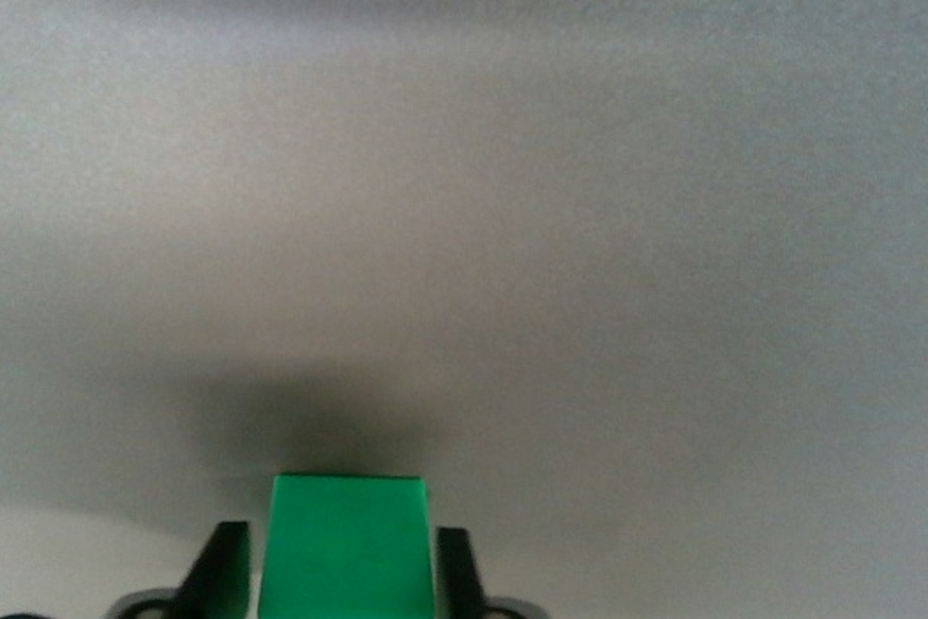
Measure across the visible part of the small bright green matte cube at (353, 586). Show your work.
Actual span ≈ 3.2 cm
Edges: (262, 584), (431, 588)
Apparent span = √((431 − 262)² + (588 − 584)²) = 169 px
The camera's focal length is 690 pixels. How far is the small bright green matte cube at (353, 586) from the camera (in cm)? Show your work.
Depth = focal length × actual span / apparent span = 690 × 3.2 / 169 = 13.1 cm
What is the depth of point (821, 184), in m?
0.11
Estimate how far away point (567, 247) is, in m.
0.11
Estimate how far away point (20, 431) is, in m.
0.14
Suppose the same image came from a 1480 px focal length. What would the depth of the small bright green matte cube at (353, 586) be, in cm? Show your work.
Depth = focal length × actual span / apparent span = 1480 × 3.2 / 169 = 28.0 cm
